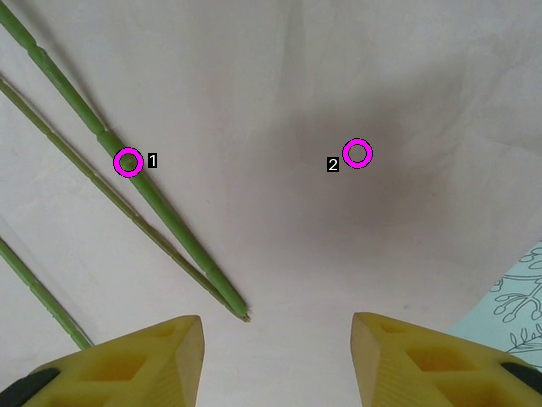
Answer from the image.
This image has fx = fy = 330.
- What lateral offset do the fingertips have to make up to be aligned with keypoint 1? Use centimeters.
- 6.2 centimeters to the left
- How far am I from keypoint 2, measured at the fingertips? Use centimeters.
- 6.5 centimeters
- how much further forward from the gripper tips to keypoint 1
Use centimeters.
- 6.5 centimeters
